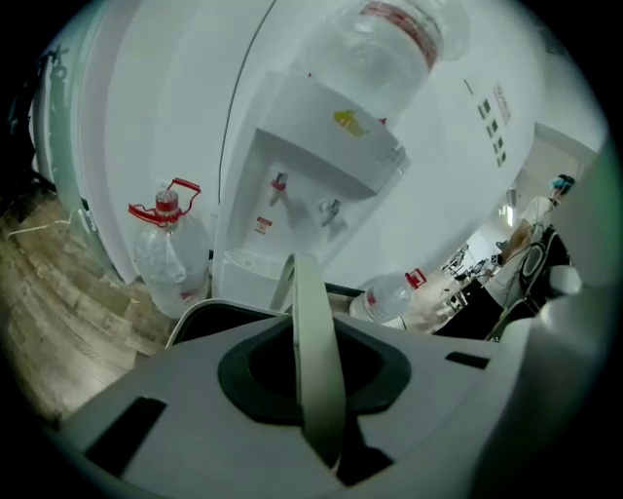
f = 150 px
**How far is point column 433, row 288 away from point column 285, row 213, in centimetres?**
308.7 cm

**Determine the distance from point column 182, row 218 to point column 246, row 287. Give it in centimetres.**
26.4 cm

**closer to camera: point column 285, row 213 or point column 433, row 288?**
point column 285, row 213

